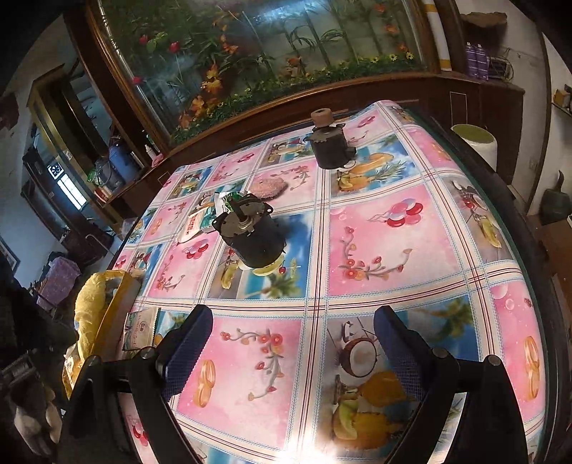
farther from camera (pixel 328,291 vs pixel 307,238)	pixel 307,238
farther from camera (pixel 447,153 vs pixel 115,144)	pixel 115,144
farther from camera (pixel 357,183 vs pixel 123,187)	pixel 123,187
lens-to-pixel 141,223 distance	50.6 cm
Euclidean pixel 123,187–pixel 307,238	186.8 cm
